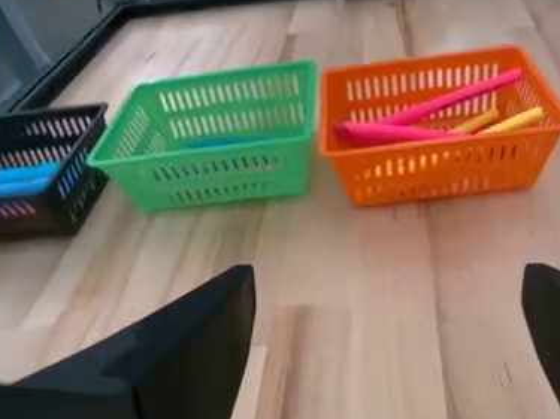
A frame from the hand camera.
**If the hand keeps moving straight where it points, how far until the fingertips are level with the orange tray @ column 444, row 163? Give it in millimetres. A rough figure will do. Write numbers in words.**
one hundred ninety-seven millimetres

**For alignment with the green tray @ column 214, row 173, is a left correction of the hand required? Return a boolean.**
true

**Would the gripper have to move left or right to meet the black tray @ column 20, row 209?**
left

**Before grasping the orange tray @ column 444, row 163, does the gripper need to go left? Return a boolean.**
false

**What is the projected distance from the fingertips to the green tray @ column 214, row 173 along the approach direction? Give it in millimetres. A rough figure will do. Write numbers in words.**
two hundred twenty millimetres

